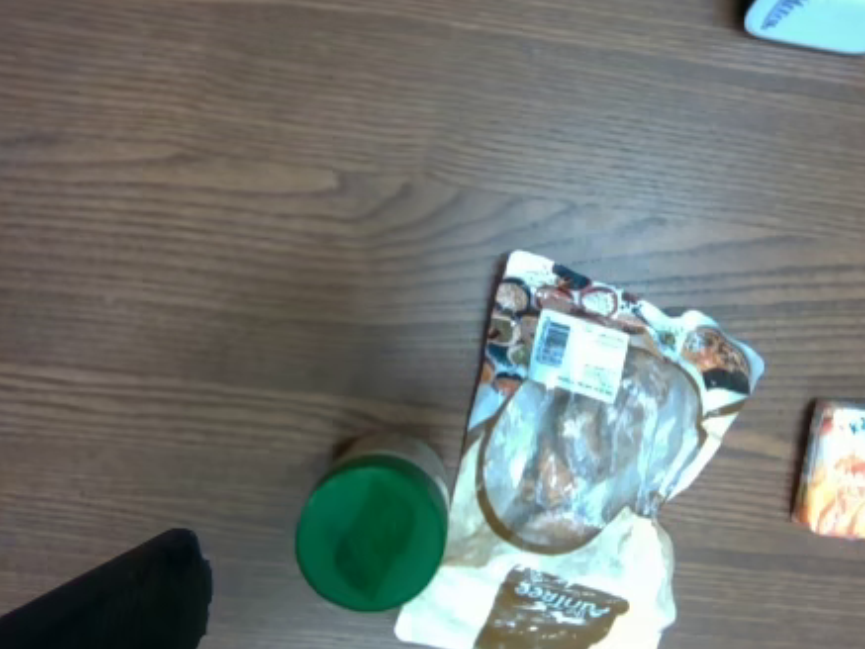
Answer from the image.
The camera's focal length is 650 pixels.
Query: Could you tell me the side and height adjustment to line the gripper up with the white scanner at 832,16? A rough figure will do.
Result: right 17 cm / up 8 cm
Query: Would the hand remain short of the white scanner at 832,16 following a 16 cm forward move along its axis? (Y/N)
Result: Y
Query: How far are you from the label at 582,349? Measure from the fingertips. A rough figure will do.
Result: 25 cm
